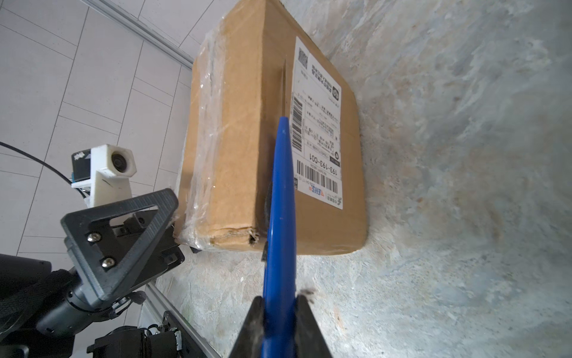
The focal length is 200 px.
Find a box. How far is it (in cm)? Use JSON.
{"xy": [257, 42], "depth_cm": 15.2}
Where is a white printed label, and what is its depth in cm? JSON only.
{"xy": [316, 92], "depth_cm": 19.0}
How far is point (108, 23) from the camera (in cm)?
59.7
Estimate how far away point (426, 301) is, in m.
0.176
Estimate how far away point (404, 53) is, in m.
0.230
